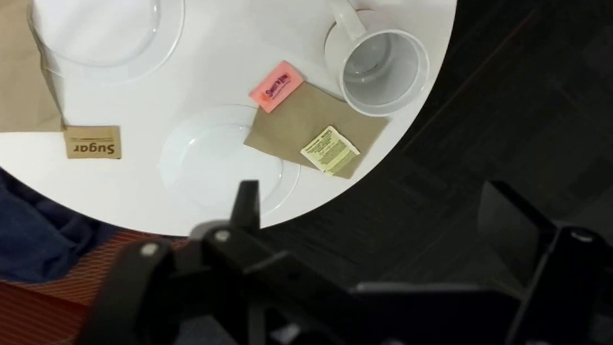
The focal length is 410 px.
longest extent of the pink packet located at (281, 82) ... 6.1 centimeters
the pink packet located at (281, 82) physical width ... 3.5 centimeters
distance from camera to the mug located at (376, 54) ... 48.0 centimeters
